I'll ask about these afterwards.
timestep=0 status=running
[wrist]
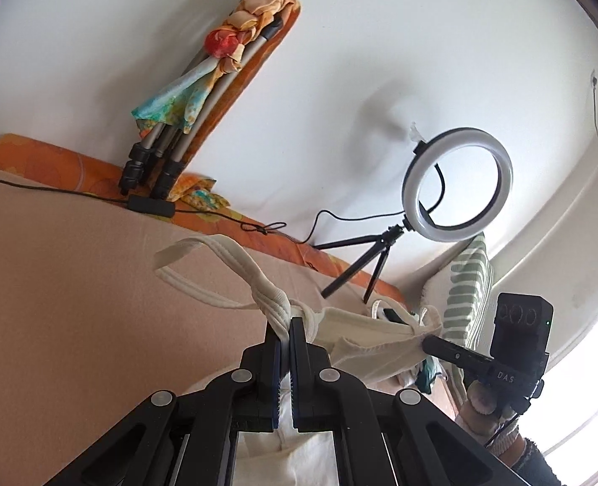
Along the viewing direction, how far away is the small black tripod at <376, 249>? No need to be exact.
49 cm
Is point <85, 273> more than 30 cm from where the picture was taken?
No
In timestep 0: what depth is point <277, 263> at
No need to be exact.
44 cm
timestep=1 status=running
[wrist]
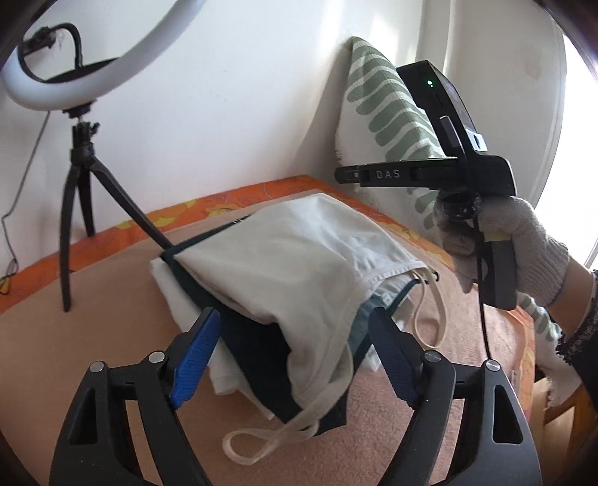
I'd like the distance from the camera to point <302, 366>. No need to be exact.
12 cm
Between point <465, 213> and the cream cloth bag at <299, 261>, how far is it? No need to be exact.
13 cm
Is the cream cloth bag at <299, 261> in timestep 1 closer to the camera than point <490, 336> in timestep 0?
Yes
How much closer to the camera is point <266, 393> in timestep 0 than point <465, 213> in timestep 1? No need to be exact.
6 cm
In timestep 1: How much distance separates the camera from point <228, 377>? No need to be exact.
13 cm
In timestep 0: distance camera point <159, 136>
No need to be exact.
27 cm
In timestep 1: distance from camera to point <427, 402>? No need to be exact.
5 cm
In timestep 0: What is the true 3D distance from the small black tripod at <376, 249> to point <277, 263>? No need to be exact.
20 cm
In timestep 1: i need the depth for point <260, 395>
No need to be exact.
12 cm
